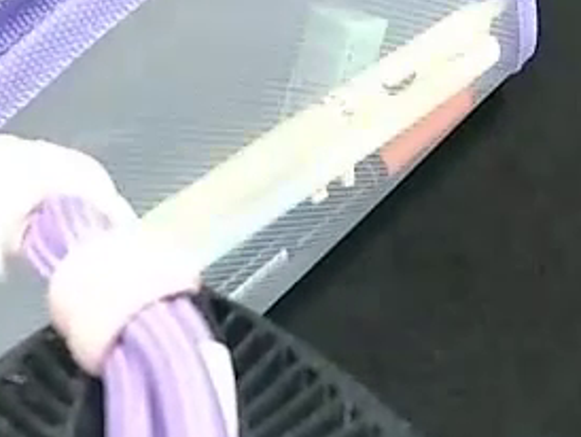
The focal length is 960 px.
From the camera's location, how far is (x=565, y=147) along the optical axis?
32.4 centimetres

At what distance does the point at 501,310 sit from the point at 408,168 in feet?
0.17

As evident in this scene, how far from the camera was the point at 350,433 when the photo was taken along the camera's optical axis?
105 millimetres

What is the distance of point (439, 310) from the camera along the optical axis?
0.986ft

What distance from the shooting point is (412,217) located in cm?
30.3

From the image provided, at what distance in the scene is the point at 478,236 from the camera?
309 millimetres

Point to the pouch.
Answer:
(202, 75)

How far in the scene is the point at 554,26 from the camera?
331 millimetres

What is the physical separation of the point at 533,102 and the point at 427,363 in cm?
9.5

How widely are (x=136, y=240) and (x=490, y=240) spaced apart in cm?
20.6

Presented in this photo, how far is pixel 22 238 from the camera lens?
0.12 metres

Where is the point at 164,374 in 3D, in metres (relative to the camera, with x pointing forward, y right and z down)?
(0.107, -0.014, 0.017)

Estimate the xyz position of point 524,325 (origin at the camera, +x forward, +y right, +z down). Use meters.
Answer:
(0.309, 0.073, 0.033)

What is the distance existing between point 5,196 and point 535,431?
0.22 m

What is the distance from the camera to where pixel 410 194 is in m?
0.30
